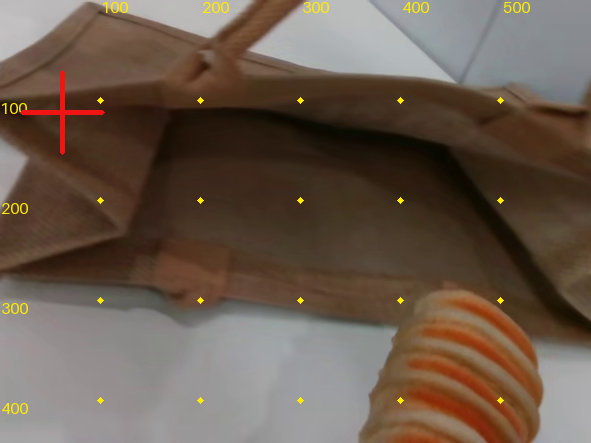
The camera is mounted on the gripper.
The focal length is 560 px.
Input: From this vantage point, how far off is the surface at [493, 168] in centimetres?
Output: 35.6 cm.
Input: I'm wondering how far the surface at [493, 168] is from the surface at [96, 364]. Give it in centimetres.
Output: 25.7 cm.
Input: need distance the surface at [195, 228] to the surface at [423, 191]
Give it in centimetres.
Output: 16.2 cm.
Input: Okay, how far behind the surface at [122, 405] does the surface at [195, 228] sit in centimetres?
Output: 6.4 cm.
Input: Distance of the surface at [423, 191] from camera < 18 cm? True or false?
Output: False.
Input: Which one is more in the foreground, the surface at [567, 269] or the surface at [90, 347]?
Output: The surface at [90, 347].
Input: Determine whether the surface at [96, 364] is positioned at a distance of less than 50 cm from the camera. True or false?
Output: True.
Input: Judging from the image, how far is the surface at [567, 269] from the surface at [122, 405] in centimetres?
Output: 24.8 cm.
